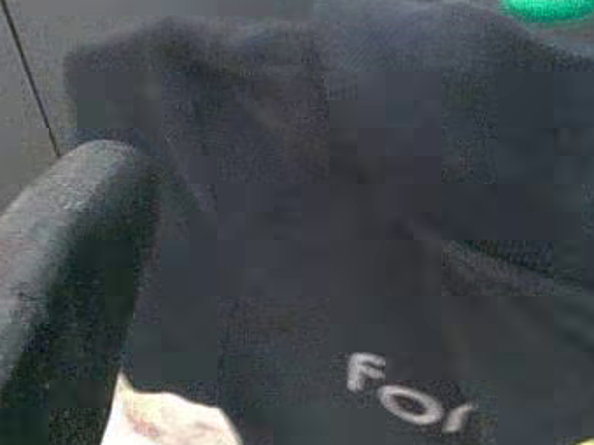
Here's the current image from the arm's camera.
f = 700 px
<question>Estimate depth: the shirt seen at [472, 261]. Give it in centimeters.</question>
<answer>14.1</answer>
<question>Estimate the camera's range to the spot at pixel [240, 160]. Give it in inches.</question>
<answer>6.5</answer>
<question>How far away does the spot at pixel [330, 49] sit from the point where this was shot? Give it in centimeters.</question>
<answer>13.4</answer>
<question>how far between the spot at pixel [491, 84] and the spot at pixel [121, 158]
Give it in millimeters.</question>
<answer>64</answer>
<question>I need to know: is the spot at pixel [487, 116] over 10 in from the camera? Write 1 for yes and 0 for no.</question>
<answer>0</answer>
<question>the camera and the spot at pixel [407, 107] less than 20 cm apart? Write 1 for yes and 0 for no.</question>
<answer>1</answer>
